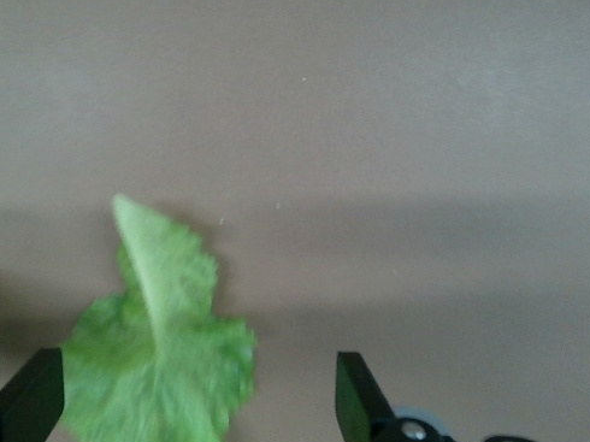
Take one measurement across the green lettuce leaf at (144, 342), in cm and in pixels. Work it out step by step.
Physical size ≈ 10.7 cm
Edge pixels: (80, 319), (252, 381)
Size in the image = √((252 − 80)² + (381 − 319)²) = 183 px
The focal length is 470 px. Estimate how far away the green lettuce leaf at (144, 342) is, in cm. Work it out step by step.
Depth = focal length × physical size ÷ size in the image = 470 × 10.7 ÷ 183 = 27.5 cm
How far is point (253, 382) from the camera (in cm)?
27.5
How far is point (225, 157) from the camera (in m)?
0.264
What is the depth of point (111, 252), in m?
0.268
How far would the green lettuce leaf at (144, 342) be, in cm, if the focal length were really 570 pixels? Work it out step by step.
Depth = focal length × physical size ÷ size in the image = 570 × 10.7 ÷ 183 = 33.3 cm
